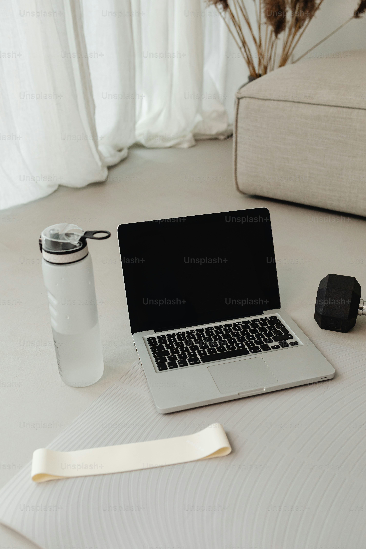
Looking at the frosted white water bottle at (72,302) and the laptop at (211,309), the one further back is the laptop.
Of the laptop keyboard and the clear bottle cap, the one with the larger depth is the laptop keyboard.
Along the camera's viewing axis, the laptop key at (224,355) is 4 feet out.
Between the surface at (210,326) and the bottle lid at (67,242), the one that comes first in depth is the bottle lid at (67,242).
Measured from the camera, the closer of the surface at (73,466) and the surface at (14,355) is the surface at (73,466).
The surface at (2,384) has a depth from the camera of 4 feet.
